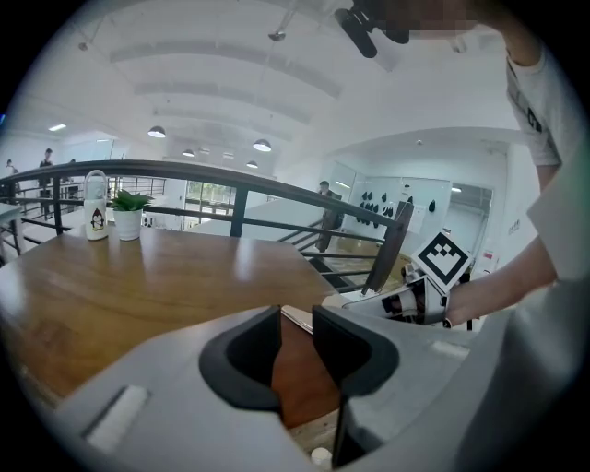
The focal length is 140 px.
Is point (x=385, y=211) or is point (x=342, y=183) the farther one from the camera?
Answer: point (x=342, y=183)
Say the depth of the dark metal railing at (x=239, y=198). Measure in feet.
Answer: 2.1
